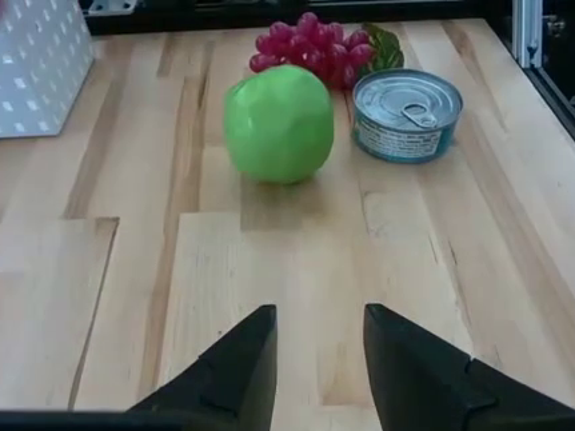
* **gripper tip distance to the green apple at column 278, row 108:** 7.8 inches.
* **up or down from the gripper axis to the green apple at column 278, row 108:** Up.
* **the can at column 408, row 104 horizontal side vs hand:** Right.
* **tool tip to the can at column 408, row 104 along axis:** 10.3 inches.
